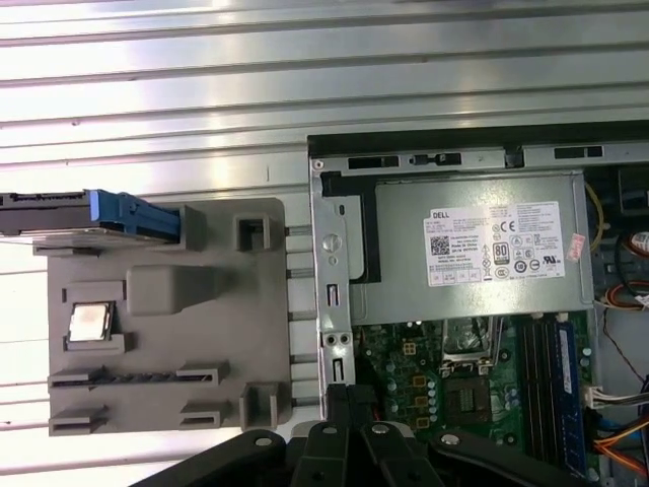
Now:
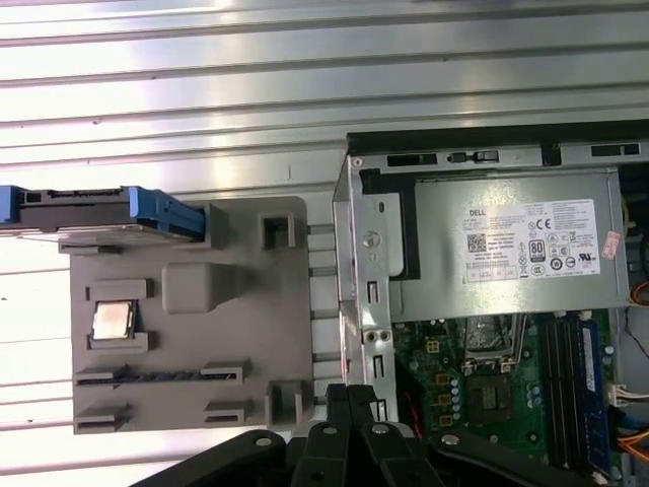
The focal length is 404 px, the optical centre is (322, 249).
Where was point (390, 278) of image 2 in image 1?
[351, 281]
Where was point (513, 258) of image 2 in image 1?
[477, 260]
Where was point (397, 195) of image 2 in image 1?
[357, 197]
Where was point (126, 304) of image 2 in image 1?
[103, 306]
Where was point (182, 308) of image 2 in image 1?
[145, 311]
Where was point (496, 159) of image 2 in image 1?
[458, 162]
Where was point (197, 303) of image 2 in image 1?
[160, 306]
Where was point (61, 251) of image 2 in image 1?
[36, 253]
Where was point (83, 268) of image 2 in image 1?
[60, 270]
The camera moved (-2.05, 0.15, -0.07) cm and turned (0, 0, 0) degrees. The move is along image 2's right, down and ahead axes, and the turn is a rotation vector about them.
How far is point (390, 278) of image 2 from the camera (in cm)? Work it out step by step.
Match in image 1: (351, 281)
Lens distortion: small
Corrected for the turn = (351, 281) rotated by (0, 0, 0) degrees = (351, 281)
Disparity in x = 351 - 390 = -39 px
Pixels from centre = 351 - 322 = 29 px
Depth = (focal length · move right - pixels from centre · move ahead) / disparity = (404 · (-2.05) - 29 · (-0.07)) / (-39) = (-828.2 - (-2.03)) / (-39) = -826.17 / (-39) = 21.2 cm
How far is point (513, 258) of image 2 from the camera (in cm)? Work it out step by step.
Match in image 1: (477, 260)
Lens distortion: small
Corrected for the turn = (477, 260) rotated by (0, 0, 0) degrees = (477, 260)
Disparity in x = 477 - 513 = -36 px
Pixels from centre = 477 - 322 = 155 px
Depth = (focal length · move right - pixels from centre · move ahead) / disparity = (404 · (-2.05) - 155 · (-0.07)) / (-36) = (-828.2 - (-10.85)) / (-36) = -817.35 / (-36) = 22.7 cm
